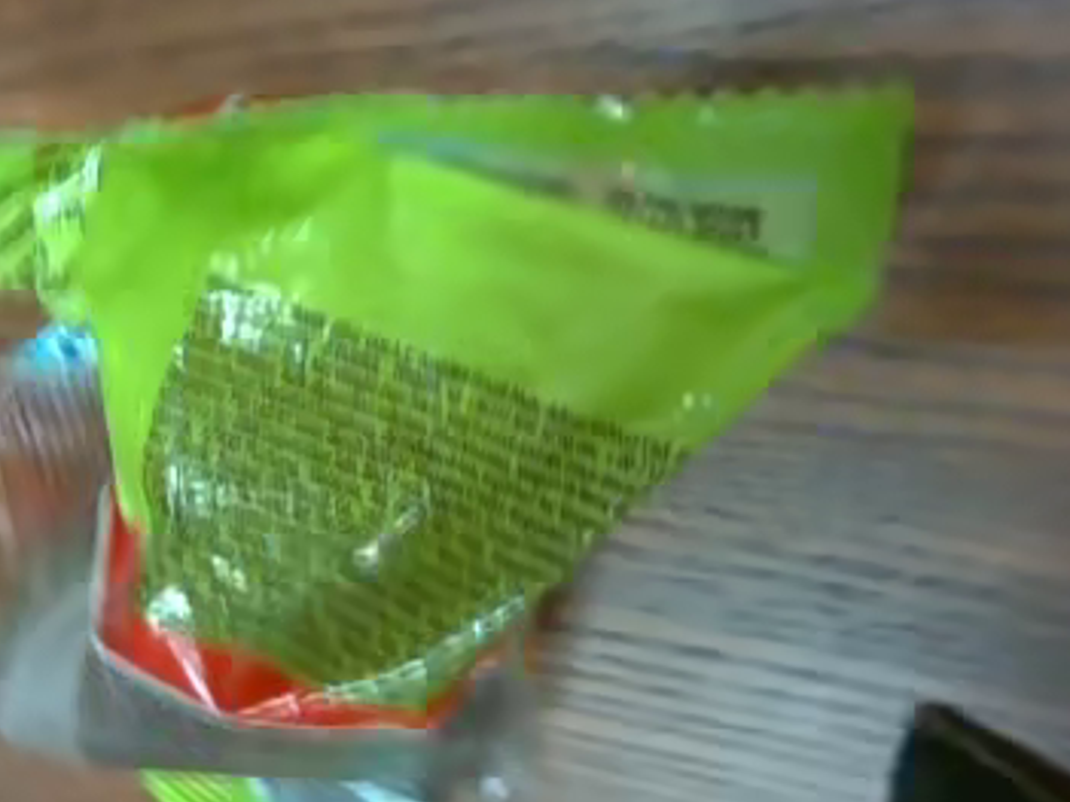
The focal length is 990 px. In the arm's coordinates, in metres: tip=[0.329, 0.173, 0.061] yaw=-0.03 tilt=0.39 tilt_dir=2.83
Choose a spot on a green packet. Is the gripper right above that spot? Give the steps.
Green packet: at (443, 306)
Spot straight below the gripper: (466, 675)
Error right in the image ≈ -0.003 m
Error up in the image ≈ 0.040 m
Image right, in the arm's axes = (cos(yaw), sin(yaw)) = (cos(-0.03), sin(-0.03)) = (1.000, -0.030)
Image up, in the arm's axes = (-sin(yaw), cos(yaw)) = (0.030, 1.000)
Move = error right · image right + error up · image up = -0.003 · (1.000, -0.030) + 0.040 · (0.030, 1.000) = (-0.002, 0.040) m
New position = tip + move = (0.329, 0.173) + (-0.002, 0.040) = (0.327, 0.213) m
Distance to move = √((-0.002)² + 0.040²) = 0.040 m
Lined up (within 0.02 m)? 0.040 ≥ 0.02, so no
